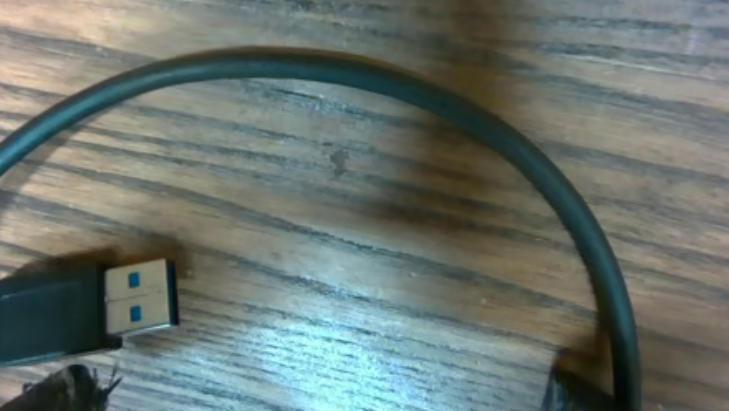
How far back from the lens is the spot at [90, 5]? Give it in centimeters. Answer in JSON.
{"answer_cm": 8.3}
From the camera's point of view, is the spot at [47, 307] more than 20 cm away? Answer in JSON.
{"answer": false}
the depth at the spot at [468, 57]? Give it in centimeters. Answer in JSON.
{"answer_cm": 8.1}
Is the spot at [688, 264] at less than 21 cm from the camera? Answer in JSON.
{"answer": true}
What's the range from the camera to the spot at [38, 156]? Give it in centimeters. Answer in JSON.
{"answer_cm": 9.3}
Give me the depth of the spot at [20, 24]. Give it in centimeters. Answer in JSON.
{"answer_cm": 8.5}
